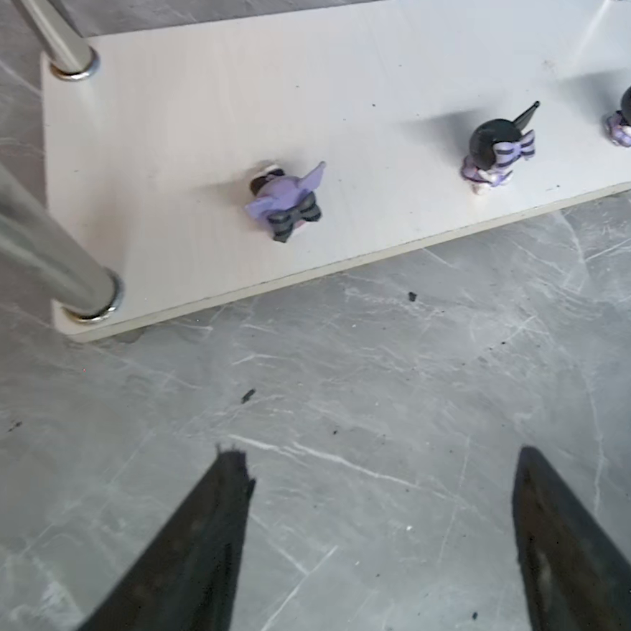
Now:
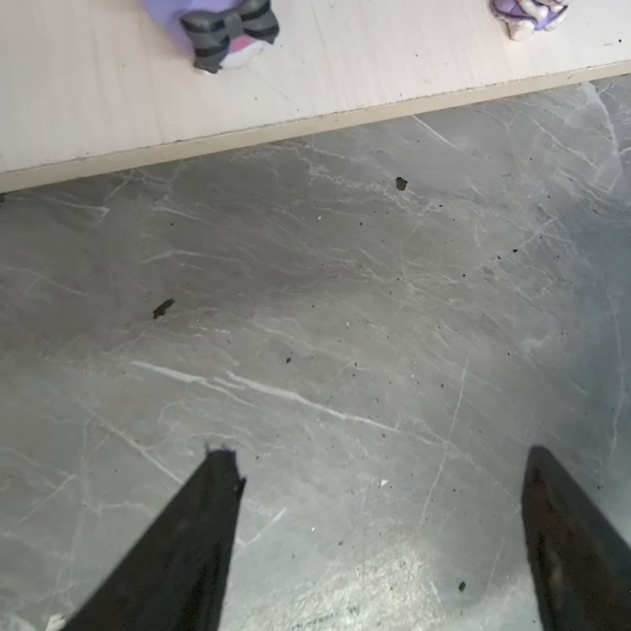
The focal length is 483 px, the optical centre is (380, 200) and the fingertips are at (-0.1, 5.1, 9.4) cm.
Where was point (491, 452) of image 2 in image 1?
[492, 504]
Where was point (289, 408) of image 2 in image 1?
[336, 469]
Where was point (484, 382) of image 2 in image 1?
[484, 448]
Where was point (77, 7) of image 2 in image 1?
[203, 206]
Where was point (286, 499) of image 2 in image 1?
[336, 539]
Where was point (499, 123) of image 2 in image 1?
[485, 245]
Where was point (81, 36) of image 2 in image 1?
[206, 224]
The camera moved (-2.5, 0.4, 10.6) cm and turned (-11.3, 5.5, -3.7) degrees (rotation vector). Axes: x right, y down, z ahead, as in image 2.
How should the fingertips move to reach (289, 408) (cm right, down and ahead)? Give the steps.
Match in image 1: (336, 469)
Lens distortion: small, but non-square pixels can throw off triangulation
Estimated depth ≈ 22.5 cm
Right of the camera ≈ -4.2 cm
Down from the camera ≈ 9.1 cm
From the fingertips = (right, down, depth) - fingertips = (-4.2, 9.1, 22.5) - (-0.1, 5.1, 9.4) = (-4.1, 4.0, 13.1) cm
Between the fingers? no
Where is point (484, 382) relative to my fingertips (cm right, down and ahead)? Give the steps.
Match in image 1: (484, 448)
Lens distortion: small
Without the rotation = (484, 448) rotated by (11.3, -5.5, 3.7) degrees = (418, 339)
Disparity in x = 418 - 484 = -66 px
Pixels from centre = 418 - 380 = 38 px
Depth = (focal length · move right - pixels from centre · move ahead) / disparity = (483 · (-2.5) - 38 · 10.6) / (-66) = (-1207.5 - 402.8) / (-66) = -1610.3 / (-66) = 24.4 cm
Right of the camera ≈ 5.3 cm
Down from the camera ≈ 8.6 cm
From the fingertips = (right, down, depth) - fingertips = (5.3, 8.6, 24.4) - (-0.1, 5.1, 9.4) = (5.4, 3.5, 15.0) cm
Between the fingers? no
